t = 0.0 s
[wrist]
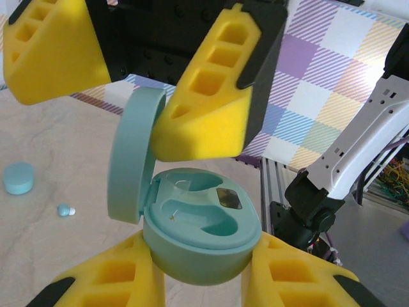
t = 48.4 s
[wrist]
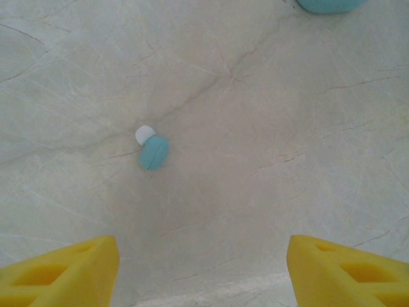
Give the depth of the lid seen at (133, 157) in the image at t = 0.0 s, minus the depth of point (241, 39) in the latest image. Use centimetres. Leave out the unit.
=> -10.8
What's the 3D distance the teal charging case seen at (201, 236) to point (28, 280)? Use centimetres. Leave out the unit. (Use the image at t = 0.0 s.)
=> 34.7
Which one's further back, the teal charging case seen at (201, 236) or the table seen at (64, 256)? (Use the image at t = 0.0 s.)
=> table
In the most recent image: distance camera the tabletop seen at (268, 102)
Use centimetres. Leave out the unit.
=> 17.6
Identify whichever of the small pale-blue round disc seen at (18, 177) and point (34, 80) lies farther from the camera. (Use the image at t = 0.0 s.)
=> small pale-blue round disc seen at (18, 177)
